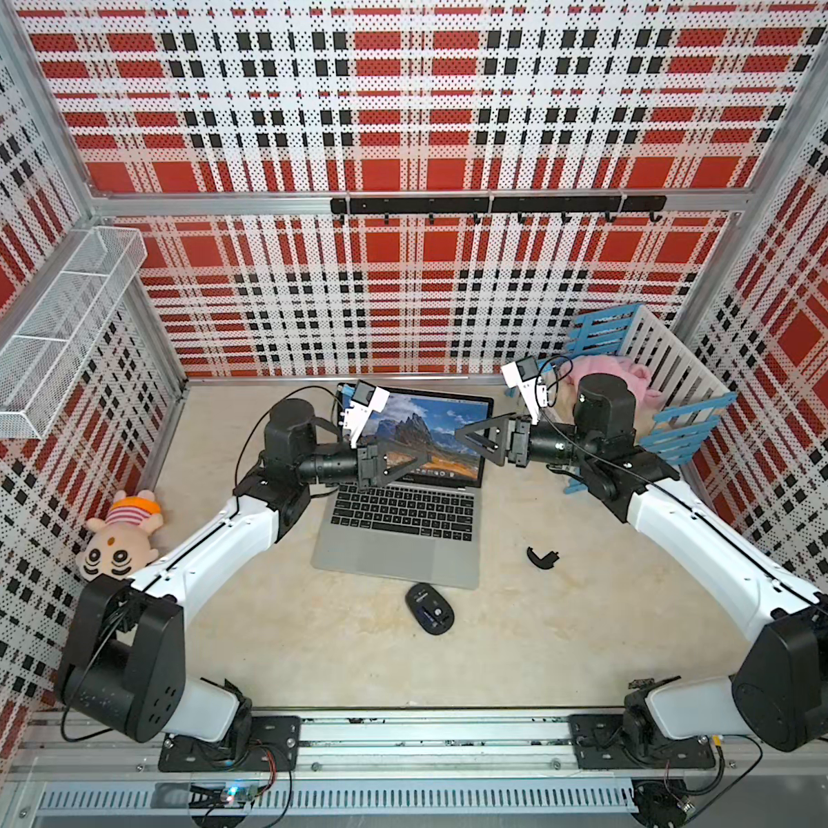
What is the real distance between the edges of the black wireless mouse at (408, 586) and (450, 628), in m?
0.097
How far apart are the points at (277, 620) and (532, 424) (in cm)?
55.2
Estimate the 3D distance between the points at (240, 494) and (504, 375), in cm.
37.8
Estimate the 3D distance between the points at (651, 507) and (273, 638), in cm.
63.4
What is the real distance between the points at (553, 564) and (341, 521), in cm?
40.6
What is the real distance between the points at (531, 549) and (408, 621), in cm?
26.8
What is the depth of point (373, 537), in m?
0.974
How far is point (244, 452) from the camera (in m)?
0.677
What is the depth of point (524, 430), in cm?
65.1
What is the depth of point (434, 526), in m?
0.975
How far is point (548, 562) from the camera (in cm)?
93.5
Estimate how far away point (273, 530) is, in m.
0.599
